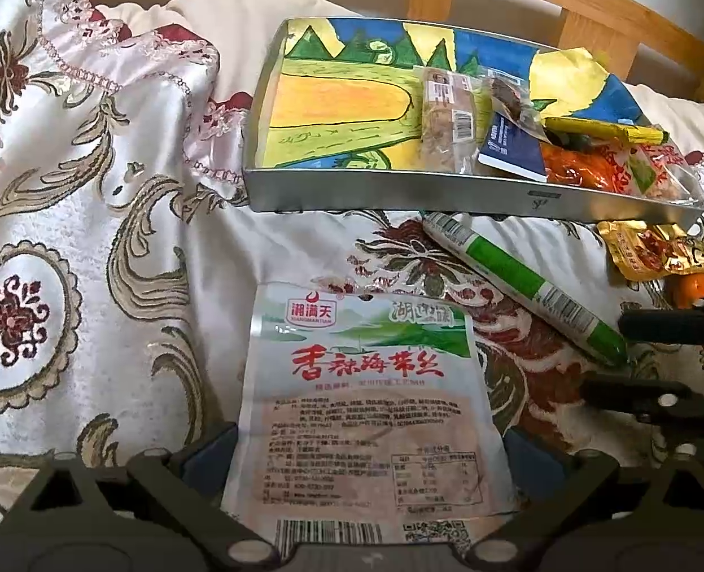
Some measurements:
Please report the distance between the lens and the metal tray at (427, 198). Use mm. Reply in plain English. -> Looking through the camera, the metal tray at (427, 198) is about 240 millimeters away.
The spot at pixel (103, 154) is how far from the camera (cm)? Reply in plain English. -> The camera is separated from the spot at pixel (103, 154) by 19.1 centimeters.
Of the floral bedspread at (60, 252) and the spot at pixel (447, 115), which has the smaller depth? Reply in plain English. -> Of the floral bedspread at (60, 252) and the spot at pixel (447, 115), the camera is closer to the floral bedspread at (60, 252).
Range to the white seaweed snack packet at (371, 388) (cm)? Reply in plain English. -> The range from the camera to the white seaweed snack packet at (371, 388) is 15.0 centimeters.
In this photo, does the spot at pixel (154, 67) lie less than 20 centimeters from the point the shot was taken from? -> no
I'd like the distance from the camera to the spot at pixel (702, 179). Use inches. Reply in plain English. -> The distance from the camera to the spot at pixel (702, 179) is 11.6 inches.
